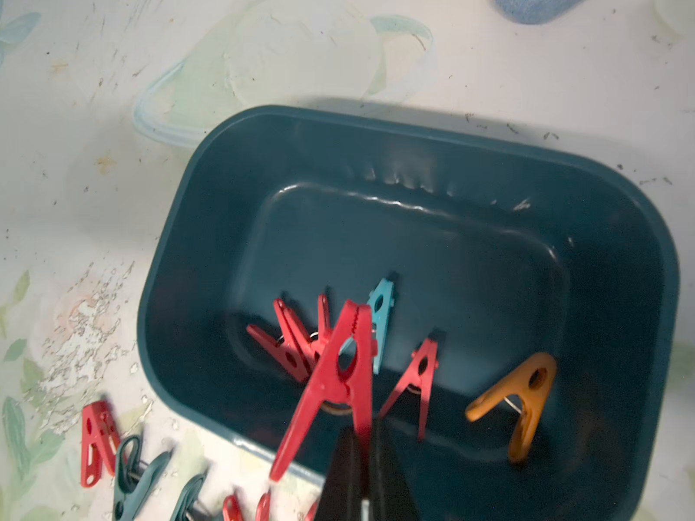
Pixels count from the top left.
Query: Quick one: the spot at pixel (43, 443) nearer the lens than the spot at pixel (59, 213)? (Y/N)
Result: Y
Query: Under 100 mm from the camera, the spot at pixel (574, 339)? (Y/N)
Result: N
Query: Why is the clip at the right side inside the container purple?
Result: It isn't purple; that clip is orange.
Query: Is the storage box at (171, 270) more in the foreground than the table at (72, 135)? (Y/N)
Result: Y
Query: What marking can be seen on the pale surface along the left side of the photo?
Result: It has a printed pattern of green leaves, with some worn, speckled patches.
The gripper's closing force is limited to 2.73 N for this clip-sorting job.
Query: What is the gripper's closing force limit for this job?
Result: 2.73 N
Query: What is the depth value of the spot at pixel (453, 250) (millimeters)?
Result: approximately 196 mm
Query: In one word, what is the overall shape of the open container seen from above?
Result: Rectangular
